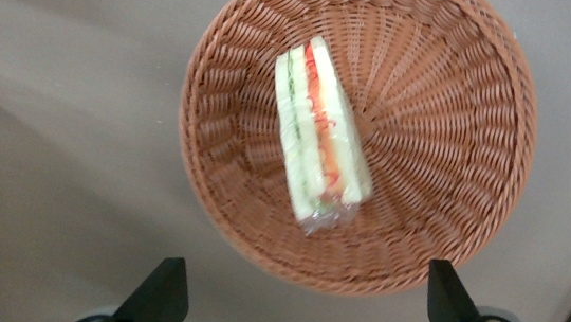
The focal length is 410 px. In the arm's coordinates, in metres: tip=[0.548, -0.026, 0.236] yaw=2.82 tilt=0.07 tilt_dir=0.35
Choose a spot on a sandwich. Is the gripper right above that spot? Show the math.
Sandwich: at (318, 135)
Going straight down, the gripper lands at: (331, 174)
Offset right in the picture ≈ -0.010 m
Offset up in the picture ≈ 0.024 m
Picture right, in the arm's axes = (cos(yaw), sin(yaw)) = (cos(2.82), sin(2.82)) = (-0.949, 0.316)
Picture up, in the arm's axes = (-sin(yaw), cos(yaw)) = (-0.316, -0.949)
Move = offset right * picture right + offset up * picture up = -0.010 * (-0.949, 0.316) + 0.024 * (-0.316, -0.949) = (0.002, -0.026) m
Target = tip + move = (0.548, -0.026) + (0.002, -0.026) = (0.550, -0.052) m
Length of the move = sqrt(0.002^2 + (-0.026)^2) = 0.026 m
Lined up (within 0.02 m)? 0.026 >= 0.02, so no
